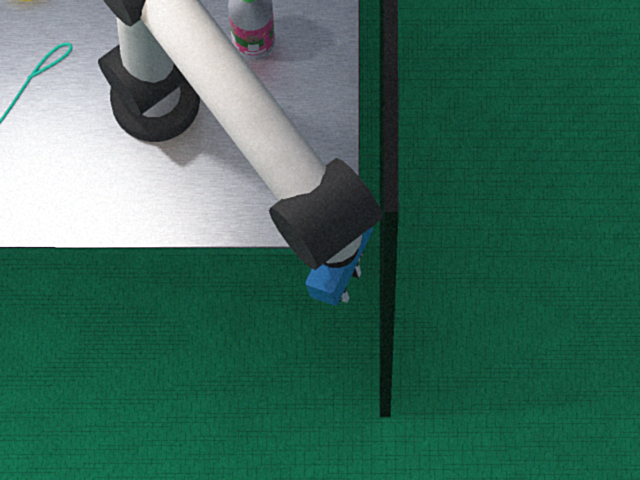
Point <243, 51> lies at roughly 13.6 feet from the camera.
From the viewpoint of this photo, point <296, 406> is 16.2 feet away.
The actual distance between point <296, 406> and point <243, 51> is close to 3.2 feet.
